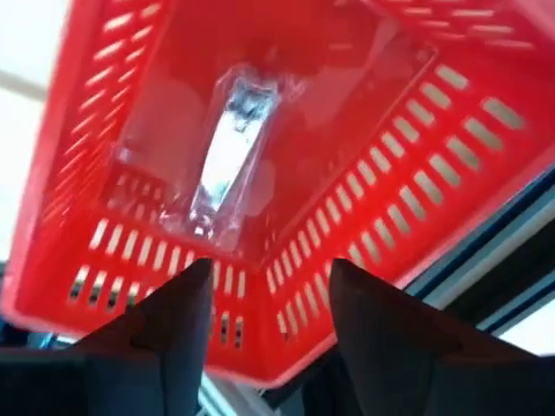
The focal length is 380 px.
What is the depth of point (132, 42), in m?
0.103
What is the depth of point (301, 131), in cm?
14.7
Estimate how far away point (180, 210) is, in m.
0.170
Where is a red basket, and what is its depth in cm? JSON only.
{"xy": [421, 150], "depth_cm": 12.6}
